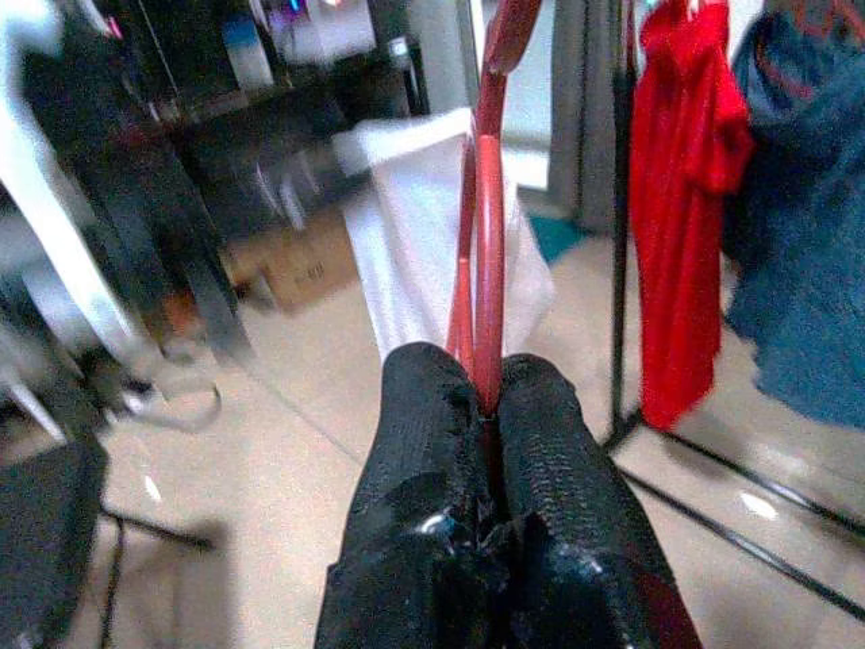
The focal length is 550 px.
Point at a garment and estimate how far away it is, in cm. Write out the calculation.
Pixel: (794, 226)
Opposite edges: (794, 29), (794, 409)
Apparent size = 409 - 29 = 380 px
True size ~ 38.4 cm
Depth = focal length * true size / apparent size = 550 * 38.4 / 380 = 55.6 cm
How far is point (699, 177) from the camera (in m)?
0.589
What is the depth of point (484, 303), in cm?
8.5
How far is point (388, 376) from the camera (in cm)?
8.4
